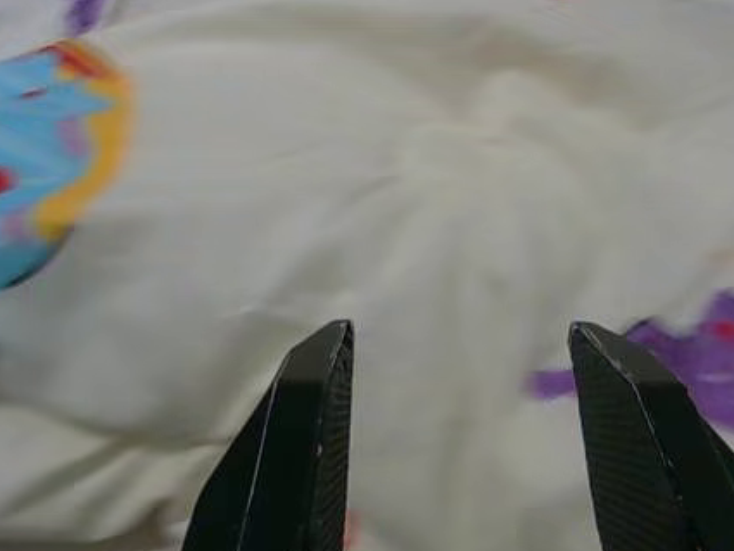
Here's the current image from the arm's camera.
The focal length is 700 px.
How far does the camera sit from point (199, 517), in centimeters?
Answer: 7.7 cm or so.
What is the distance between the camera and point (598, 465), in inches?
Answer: Close to 3.9 in.
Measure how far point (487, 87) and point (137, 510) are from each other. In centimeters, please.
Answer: Straight line: 22.3 cm.
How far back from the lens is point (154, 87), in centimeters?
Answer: Estimated at 29.4 cm.
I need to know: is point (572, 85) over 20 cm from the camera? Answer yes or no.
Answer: Yes.
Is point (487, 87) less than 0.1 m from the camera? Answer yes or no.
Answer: No.
